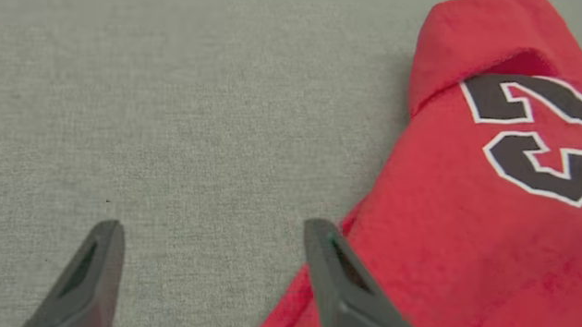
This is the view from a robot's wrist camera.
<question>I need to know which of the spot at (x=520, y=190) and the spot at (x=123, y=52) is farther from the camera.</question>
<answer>The spot at (x=123, y=52)</answer>
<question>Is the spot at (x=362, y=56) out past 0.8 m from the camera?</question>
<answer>No</answer>
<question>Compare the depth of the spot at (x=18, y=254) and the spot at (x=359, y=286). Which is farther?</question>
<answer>The spot at (x=18, y=254)</answer>
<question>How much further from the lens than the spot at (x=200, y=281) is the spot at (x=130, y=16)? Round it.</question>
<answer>Around 0.11 m</answer>
